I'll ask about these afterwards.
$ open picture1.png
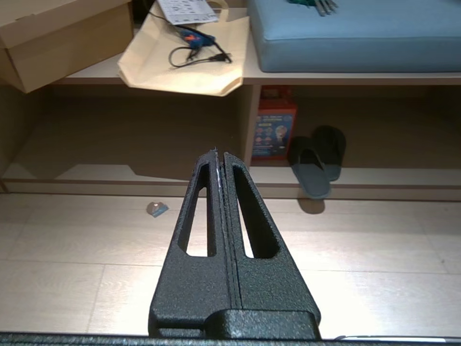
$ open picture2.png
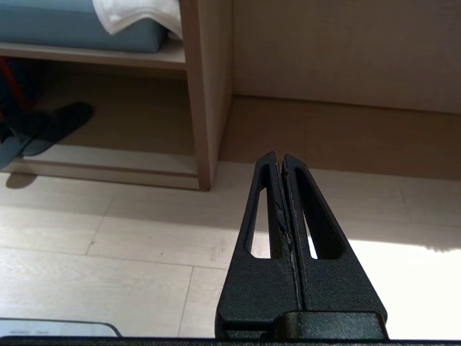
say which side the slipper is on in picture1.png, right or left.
right
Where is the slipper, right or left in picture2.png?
left
